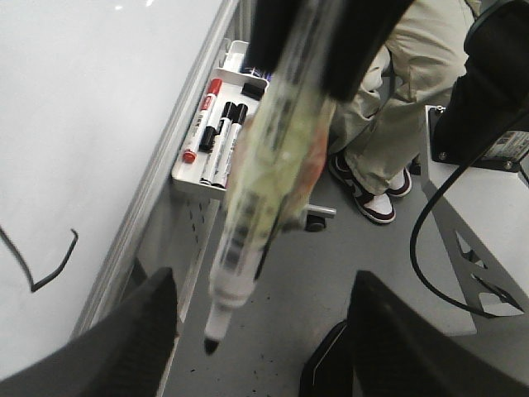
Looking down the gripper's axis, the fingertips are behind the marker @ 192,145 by 41.2 centimetres.
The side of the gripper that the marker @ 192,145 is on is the left.
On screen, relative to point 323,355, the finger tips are higher.
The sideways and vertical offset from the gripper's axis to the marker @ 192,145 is 8.8 centimetres left and 6.7 centimetres down.
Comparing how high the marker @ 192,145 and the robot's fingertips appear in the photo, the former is higher.
